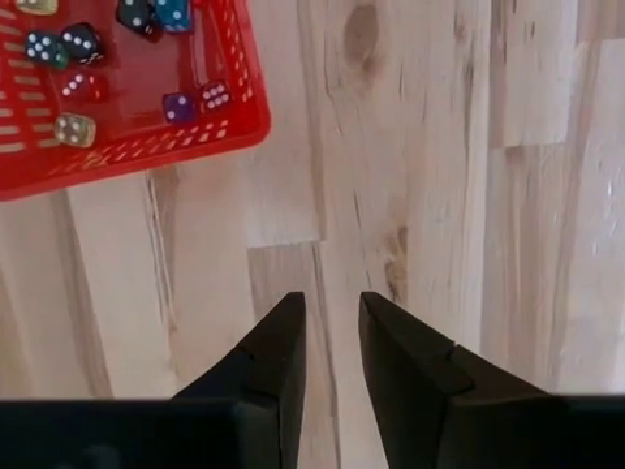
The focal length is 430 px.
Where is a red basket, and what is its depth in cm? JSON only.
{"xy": [0, 97], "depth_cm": 17.2}
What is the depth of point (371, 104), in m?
0.22
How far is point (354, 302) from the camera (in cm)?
24.3
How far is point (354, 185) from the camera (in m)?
0.23
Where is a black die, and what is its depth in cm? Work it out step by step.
Position in the image: (78, 37)
Edge pixels: (66, 48), (99, 37)
Size in the image = √((99 − 66)² + (48 − 37)²) = 35 px
True size ≈ 1.5 cm
Depth = focal length × true size / size in the image = 430 × 1.5 / 35 = 18.4 cm
